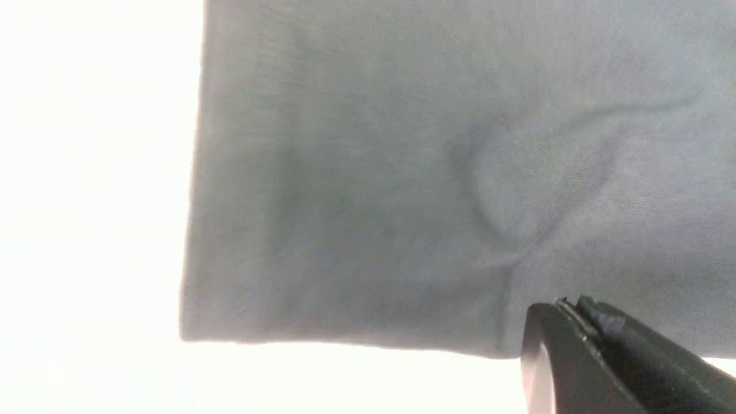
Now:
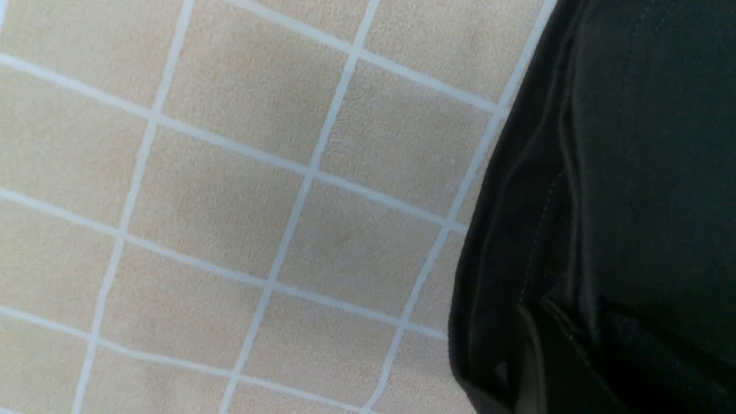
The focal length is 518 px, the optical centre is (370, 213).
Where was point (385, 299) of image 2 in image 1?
out of view
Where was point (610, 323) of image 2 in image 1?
on the gripper
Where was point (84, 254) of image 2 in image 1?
out of view
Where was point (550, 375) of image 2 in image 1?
on the gripper
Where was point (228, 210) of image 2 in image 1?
out of view
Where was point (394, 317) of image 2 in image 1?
out of view
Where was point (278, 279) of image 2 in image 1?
out of view
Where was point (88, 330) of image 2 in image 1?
out of view
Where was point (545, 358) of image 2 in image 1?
on the gripper
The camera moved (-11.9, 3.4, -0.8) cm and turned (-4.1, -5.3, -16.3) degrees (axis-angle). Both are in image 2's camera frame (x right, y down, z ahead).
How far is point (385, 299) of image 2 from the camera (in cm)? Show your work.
Match in image 1: out of view, so can't triangulate
Estimated depth ~ 18.1 cm
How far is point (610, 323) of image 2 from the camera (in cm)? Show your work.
Match in image 1: it moves with the camera, so can't triangulate
Estimated depth ~ 10.5 cm
